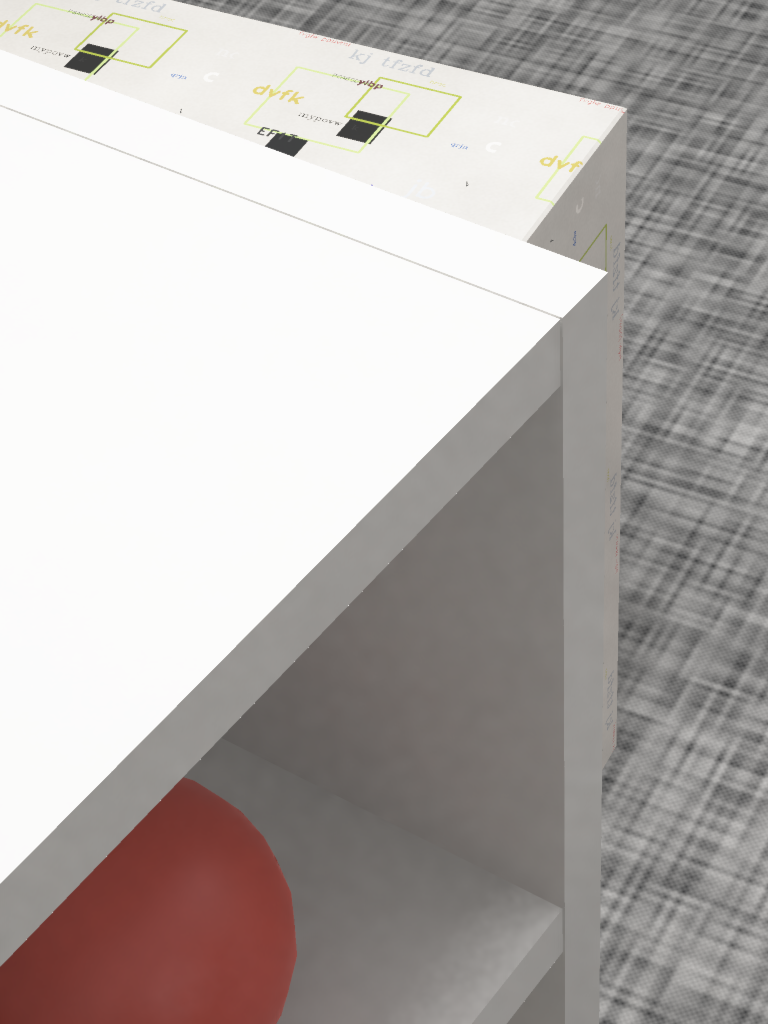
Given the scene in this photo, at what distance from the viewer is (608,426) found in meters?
0.67

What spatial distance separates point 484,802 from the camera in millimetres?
507

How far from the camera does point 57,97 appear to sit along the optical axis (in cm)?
46.5

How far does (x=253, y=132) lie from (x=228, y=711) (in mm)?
271

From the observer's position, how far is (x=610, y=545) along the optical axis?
0.70 m

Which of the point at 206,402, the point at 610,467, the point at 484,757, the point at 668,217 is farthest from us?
the point at 668,217

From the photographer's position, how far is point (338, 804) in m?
0.54

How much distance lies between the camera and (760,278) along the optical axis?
92.7 cm

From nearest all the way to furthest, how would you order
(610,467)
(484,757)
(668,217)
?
1. (484,757)
2. (610,467)
3. (668,217)

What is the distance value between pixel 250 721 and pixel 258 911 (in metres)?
0.09

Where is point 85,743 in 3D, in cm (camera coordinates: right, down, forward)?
(-4.1, 3.2, 34.9)

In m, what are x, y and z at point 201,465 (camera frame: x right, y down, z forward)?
(-0.028, -0.007, 0.389)

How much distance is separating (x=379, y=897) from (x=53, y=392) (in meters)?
0.16

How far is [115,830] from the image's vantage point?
0.35 m

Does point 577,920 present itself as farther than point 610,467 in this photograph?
No

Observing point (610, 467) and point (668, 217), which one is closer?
point (610, 467)

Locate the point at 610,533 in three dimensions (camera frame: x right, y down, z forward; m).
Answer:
(0.062, 0.006, 0.697)

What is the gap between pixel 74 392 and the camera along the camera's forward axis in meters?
0.40

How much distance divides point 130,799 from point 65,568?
0.04m

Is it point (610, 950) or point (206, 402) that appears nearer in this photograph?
point (206, 402)

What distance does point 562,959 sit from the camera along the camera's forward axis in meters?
0.53

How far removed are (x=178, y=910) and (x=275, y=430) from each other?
10.0 cm
